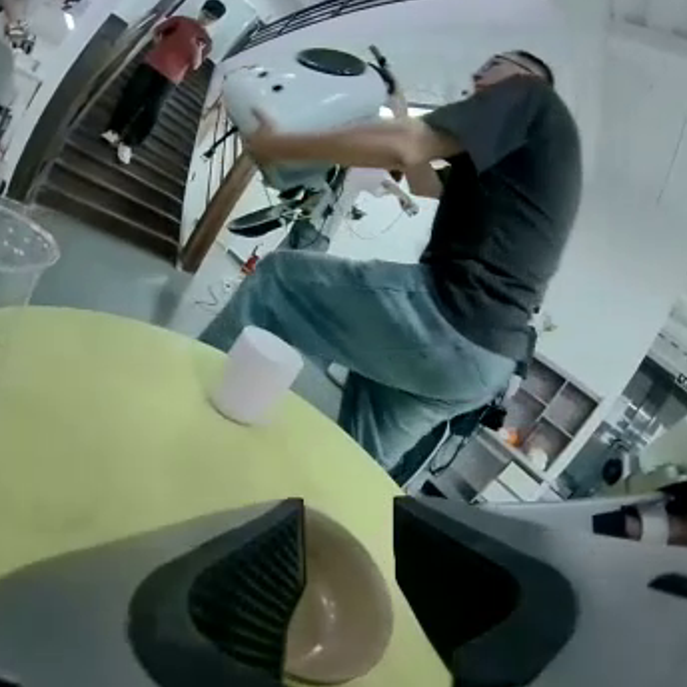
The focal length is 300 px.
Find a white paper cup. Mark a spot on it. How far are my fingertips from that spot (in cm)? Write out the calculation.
Where the fingertips would meet: at (372, 493), depth ≈ 11.0 cm
White paper cup: at (256, 378), depth ≈ 31.4 cm
Ahead = object depth - fingertip depth = 31.4 - 11.0 = 20.4 cm
Right of the fingertips ≈ -11.0 cm
Down from the fingertips ≈ -2.8 cm
Distance = √(ahead² + right² + down²) = √(20.4² + (-11.0)² + (-2.8)²) = 23.3 cm
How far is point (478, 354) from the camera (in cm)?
51.2
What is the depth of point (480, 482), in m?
1.726
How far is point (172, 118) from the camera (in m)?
2.602
